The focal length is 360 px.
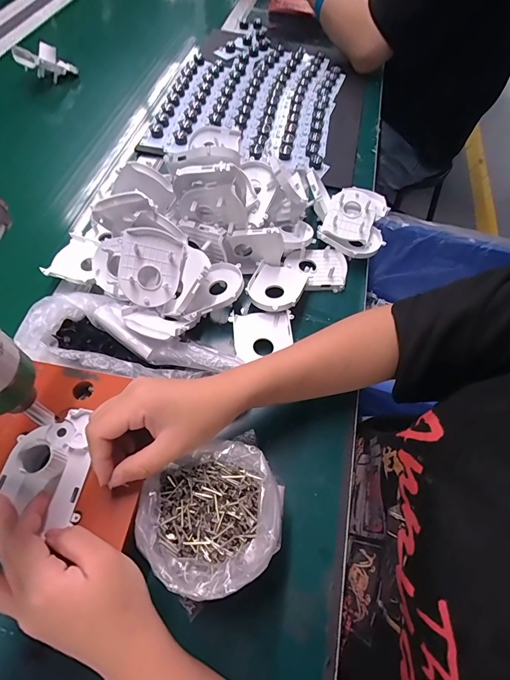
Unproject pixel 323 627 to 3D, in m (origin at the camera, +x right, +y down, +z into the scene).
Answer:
(0.058, 0.241, 0.290)

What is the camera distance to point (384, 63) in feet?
2.454

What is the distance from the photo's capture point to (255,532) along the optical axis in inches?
10.09

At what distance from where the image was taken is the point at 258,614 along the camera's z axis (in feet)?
0.966

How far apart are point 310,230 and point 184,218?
0.168 metres

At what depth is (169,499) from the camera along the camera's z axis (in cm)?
27.5

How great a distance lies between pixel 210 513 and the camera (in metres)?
0.267

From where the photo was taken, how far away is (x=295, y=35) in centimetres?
82.1

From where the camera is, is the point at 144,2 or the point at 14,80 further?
the point at 144,2

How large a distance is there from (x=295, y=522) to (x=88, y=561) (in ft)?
0.596

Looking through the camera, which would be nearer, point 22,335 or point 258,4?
point 22,335

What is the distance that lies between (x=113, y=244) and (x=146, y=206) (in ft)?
0.184

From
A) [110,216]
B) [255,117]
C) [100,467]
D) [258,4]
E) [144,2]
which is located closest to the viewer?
[100,467]

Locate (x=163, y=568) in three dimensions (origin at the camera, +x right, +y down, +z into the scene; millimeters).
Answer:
(-64, 160, 243)

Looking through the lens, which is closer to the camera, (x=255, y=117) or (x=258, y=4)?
(x=255, y=117)

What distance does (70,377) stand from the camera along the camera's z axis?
12.61 inches

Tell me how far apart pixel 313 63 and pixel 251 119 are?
0.727 feet

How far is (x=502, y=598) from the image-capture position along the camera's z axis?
0.588 feet

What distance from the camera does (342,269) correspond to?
480 millimetres

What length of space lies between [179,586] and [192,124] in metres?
0.663

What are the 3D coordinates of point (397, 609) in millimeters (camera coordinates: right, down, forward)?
(93, 177, 228)

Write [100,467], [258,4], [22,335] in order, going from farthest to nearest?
1. [258,4]
2. [22,335]
3. [100,467]

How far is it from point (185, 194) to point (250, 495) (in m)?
0.329
